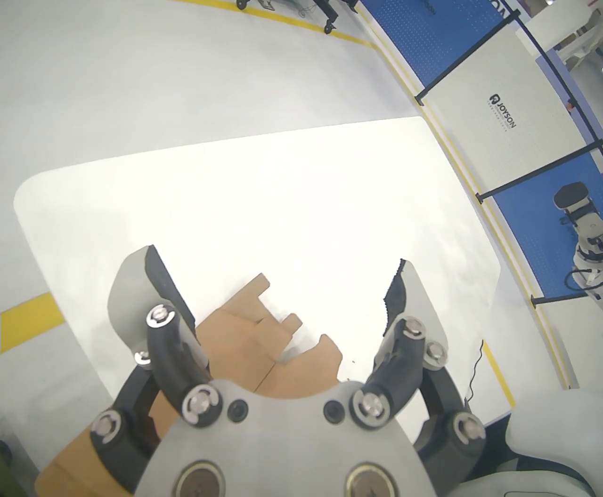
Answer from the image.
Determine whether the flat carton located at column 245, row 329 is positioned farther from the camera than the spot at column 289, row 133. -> no
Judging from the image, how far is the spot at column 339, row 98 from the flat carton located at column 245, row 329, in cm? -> That's roughly 205.6cm.
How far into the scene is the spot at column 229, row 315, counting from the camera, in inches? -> Estimated at 8.7in.
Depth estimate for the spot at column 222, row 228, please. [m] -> The depth is 0.255m.
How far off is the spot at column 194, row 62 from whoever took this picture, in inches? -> 44.3in from the camera.
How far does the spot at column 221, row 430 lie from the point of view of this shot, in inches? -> 2.0in from the camera.
